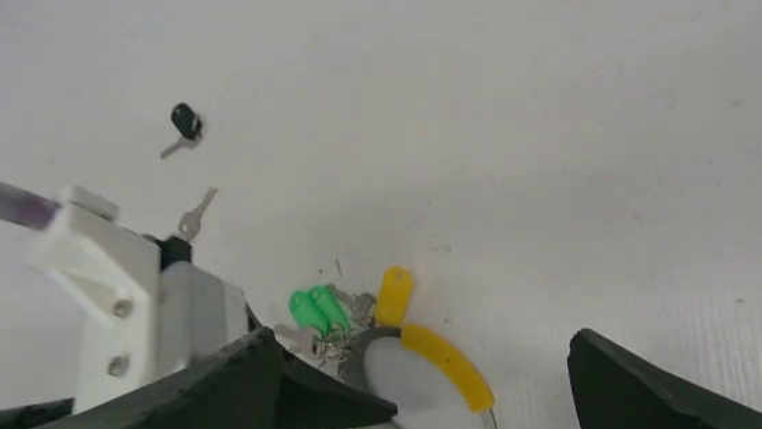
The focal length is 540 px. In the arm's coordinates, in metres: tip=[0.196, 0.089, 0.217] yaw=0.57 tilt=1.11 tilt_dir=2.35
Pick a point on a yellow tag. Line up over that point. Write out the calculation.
Yellow tag: at (398, 284)
Where the gripper would land: (552, 362)
Gap right in the picture ≈ -0.106 m
Gap up in the picture ≈ 0.056 m
Picture right, in the arm's axes = (cos(yaw), sin(yaw)) = (cos(0.57), sin(0.57)) = (0.842, 0.540)
Picture up, in the arm's axes = (-sin(yaw), cos(yaw)) = (-0.540, 0.842)
Move = gap right · picture right + gap up · picture up = -0.106 · (0.842, 0.540) + 0.056 · (-0.540, 0.842) = (-0.119, -0.010) m
New position = tip + move = (0.196, 0.089) + (-0.119, -0.010) = (0.077, 0.079) m
Distance to move = √((-0.119)² + (-0.010)²) = 0.119 m
Lined up before the move (within 0.02 m)? 0.119 ≥ 0.02, so no
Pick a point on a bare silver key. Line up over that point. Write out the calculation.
Bare silver key: at (191, 219)
Where the gripper would land: (552, 362)
Gap right in the picture ≈ -0.317 m
Gap up in the picture ≈ 0.128 m
Picture right, in the arm's axes = (cos(yaw), sin(yaw)) = (cos(0.57), sin(0.57)) = (0.842, 0.540)
Picture up, in the arm's axes = (-sin(yaw), cos(yaw)) = (-0.540, 0.842)
Move = gap right · picture right + gap up · picture up = -0.317 · (0.842, 0.540) + 0.128 · (-0.540, 0.842) = (-0.336, -0.063) m
New position = tip + move = (0.196, 0.089) + (-0.336, -0.063) = (-0.140, 0.026) m
Distance to move = √((-0.336)² + (-0.063)²) = 0.342 m
Lined up before the move (within 0.02 m)? 0.342 ≥ 0.02, so no
